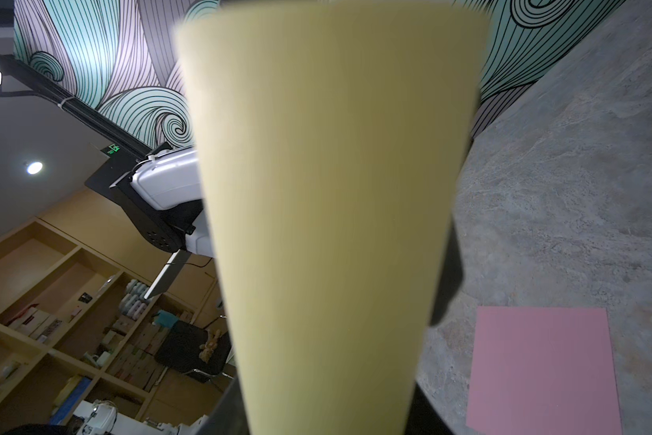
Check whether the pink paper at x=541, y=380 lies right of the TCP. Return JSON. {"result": true}
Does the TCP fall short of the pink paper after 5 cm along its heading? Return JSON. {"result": true}
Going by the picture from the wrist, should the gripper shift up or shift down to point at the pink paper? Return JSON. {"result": "down"}
